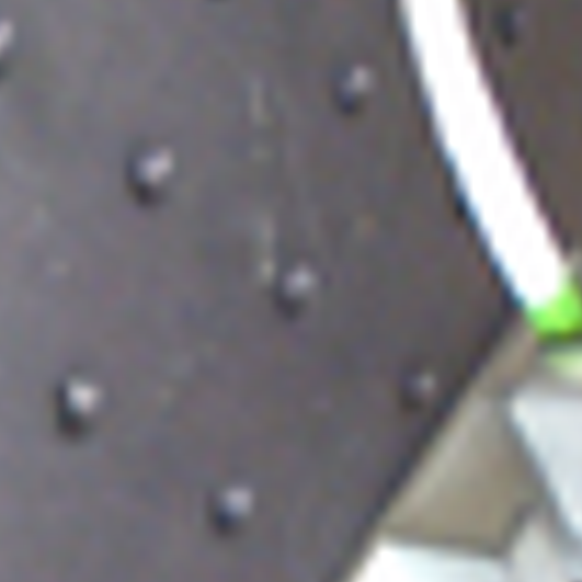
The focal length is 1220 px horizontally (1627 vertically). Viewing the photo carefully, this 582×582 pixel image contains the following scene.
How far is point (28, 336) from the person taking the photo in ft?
0.484

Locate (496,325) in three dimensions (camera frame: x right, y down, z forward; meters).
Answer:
(0.033, 0.004, 0.191)

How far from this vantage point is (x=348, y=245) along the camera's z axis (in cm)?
17.5

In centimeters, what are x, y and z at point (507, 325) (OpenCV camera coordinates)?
(3.5, 0.4, 19.2)

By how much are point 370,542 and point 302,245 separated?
0.111ft

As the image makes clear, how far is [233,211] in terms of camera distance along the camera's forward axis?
6.49 inches

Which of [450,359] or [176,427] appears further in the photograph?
[450,359]

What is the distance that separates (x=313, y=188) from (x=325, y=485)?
0.104 ft

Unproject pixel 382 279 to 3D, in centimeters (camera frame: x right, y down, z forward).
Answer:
(1.3, -0.1, 17.8)

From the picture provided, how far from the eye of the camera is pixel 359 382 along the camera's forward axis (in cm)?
17.5

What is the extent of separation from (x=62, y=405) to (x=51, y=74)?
0.031 m

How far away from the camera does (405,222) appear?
181 mm

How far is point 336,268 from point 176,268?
2.6cm

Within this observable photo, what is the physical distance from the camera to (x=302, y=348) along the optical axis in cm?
17.0

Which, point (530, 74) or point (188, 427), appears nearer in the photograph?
point (188, 427)

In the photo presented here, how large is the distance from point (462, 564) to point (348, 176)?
4.5 centimetres

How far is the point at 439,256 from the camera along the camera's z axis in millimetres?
185

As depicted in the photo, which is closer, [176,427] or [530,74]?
[176,427]

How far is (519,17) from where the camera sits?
0.198 metres

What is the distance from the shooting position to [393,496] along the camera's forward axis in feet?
0.581
